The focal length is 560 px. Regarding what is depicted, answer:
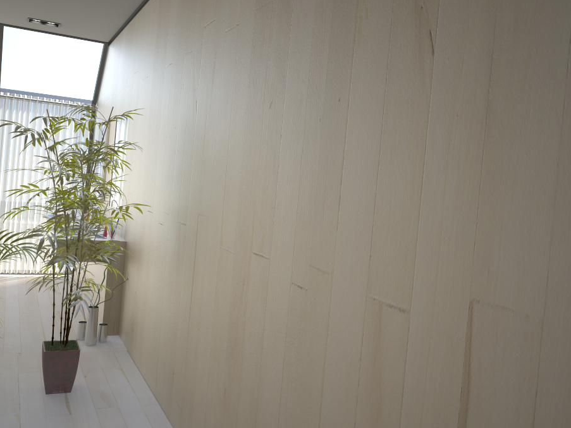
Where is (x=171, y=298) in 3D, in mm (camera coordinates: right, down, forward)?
(-661, 490, 3259)

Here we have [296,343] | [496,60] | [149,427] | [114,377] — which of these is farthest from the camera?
[114,377]

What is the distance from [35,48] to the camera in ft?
50.9

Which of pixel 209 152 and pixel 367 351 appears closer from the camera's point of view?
pixel 367 351

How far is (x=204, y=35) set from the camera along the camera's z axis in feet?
9.83

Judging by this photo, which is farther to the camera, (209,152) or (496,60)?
(209,152)

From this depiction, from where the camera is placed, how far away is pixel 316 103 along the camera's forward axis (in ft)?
6.05

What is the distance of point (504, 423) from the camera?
1.12 metres

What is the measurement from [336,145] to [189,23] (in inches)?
77.1

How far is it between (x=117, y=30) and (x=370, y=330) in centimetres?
498

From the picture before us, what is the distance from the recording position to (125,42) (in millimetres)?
5225

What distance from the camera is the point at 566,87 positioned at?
1.02 meters

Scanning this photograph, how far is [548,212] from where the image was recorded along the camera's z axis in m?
1.04

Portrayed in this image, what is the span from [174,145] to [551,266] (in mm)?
2689

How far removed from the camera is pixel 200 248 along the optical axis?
112 inches

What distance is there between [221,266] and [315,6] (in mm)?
1227

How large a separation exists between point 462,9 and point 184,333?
2.25 meters

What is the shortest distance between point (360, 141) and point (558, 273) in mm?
715

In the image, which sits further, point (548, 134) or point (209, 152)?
point (209, 152)

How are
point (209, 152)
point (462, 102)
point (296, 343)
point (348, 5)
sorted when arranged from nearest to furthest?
point (462, 102) < point (348, 5) < point (296, 343) < point (209, 152)

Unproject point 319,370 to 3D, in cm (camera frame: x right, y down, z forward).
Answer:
(10, 48, 174)

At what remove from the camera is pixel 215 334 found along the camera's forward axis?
2578 millimetres

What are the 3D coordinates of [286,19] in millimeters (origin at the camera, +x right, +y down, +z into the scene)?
(5, -734, 2084)
